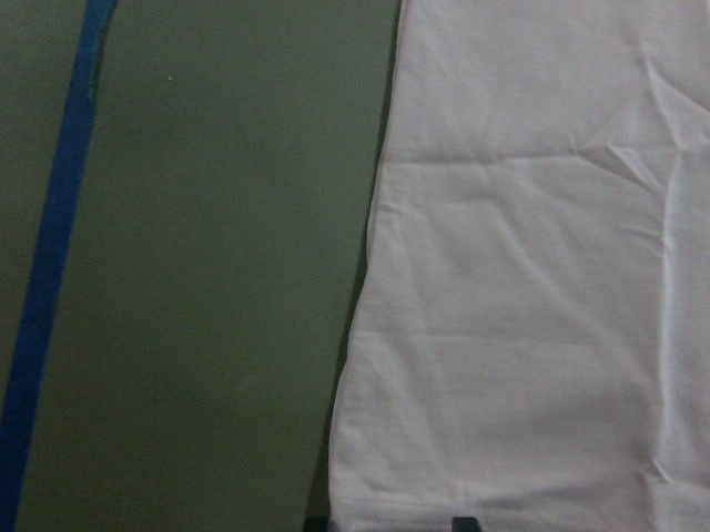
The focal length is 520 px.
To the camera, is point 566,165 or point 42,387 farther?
point 566,165

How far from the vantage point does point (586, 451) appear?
0.173 meters

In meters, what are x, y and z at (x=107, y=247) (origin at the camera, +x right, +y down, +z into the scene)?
(-0.081, -0.007, 0.168)

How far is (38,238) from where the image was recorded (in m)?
0.167

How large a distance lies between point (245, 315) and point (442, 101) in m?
0.102

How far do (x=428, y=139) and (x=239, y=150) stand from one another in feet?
0.217

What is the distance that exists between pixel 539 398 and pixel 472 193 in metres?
0.074

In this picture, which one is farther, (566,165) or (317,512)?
(566,165)

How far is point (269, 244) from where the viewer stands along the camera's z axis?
17.3cm

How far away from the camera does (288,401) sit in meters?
0.167

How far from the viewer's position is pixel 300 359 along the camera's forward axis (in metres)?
0.169

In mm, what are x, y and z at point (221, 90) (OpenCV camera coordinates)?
(-46, -62, 179)

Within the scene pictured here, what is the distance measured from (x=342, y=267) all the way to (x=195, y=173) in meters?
0.059

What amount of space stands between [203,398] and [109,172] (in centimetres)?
8.1

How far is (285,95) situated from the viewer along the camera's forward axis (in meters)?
0.181

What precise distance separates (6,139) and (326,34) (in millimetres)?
114

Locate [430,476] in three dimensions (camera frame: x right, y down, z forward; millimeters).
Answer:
(25, 67, 168)

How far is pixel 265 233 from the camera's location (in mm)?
174

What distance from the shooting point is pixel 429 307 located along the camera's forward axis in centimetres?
17.5

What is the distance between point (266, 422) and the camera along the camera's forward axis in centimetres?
16.6
